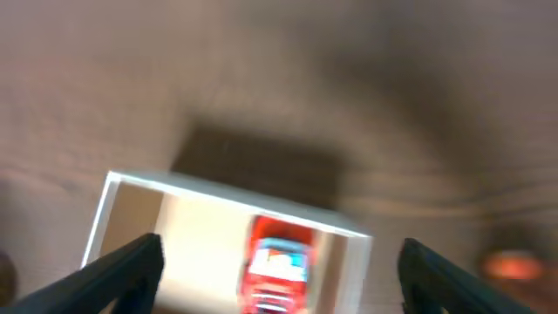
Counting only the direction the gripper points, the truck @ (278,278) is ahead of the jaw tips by 9.4 cm.
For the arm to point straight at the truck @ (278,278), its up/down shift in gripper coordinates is 11.3 cm down.
